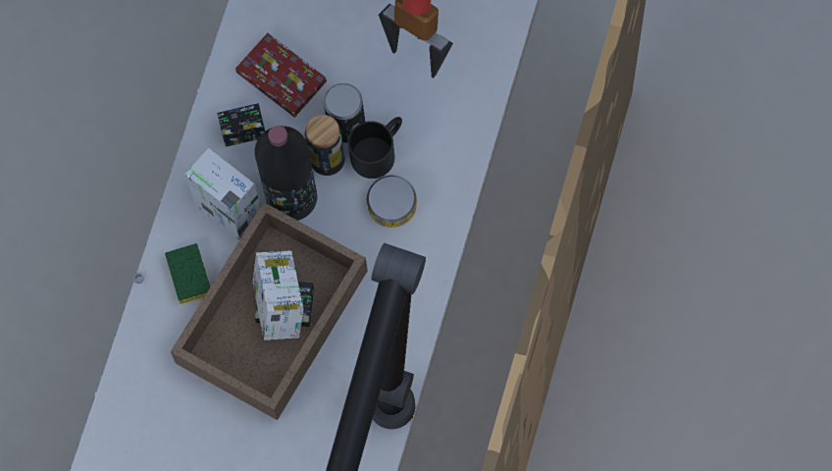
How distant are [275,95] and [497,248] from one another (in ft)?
2.884

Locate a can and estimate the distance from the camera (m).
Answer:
[391, 201], 4.339 m

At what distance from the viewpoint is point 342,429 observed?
3.756 metres

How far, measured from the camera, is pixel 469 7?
14.708 ft

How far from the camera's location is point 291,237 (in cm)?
435.6

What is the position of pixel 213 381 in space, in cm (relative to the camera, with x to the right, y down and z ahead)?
(-33.8, 24.3, 425.5)

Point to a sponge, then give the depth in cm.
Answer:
[187, 273], 431.7 cm

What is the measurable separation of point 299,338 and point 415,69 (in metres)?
0.523

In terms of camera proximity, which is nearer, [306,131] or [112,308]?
[306,131]

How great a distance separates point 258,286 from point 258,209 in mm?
152

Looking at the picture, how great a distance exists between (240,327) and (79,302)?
2.988ft

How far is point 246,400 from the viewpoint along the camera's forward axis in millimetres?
4252

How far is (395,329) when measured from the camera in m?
3.772

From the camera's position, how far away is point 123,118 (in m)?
5.258

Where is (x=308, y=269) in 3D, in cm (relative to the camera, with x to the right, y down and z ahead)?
(-18.3, 5.8, 433.9)

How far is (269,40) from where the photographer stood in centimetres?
445.1

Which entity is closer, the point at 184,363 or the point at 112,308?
the point at 184,363

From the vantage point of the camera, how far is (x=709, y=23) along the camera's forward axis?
17.349ft
